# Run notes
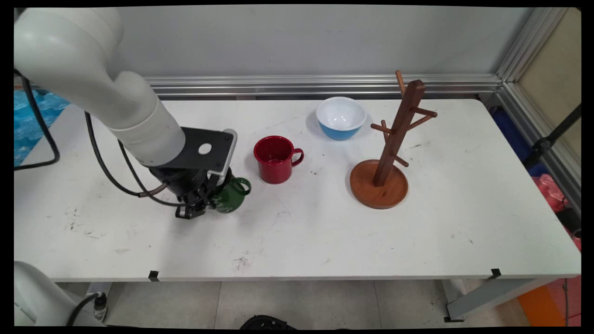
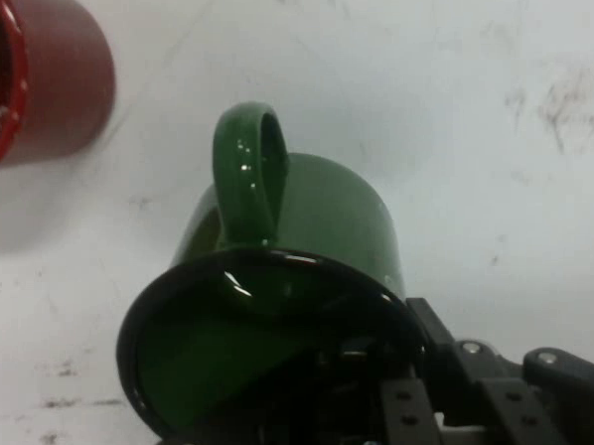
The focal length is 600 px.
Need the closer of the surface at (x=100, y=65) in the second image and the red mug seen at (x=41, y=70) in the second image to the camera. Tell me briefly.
the red mug seen at (x=41, y=70) in the second image
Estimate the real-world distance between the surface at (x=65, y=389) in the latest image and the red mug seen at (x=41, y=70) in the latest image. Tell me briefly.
Roughly 192mm in a straight line.
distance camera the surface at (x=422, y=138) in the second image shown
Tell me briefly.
Estimated at 287mm.
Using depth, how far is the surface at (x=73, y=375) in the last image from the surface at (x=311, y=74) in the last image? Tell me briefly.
They're about 211mm apart.
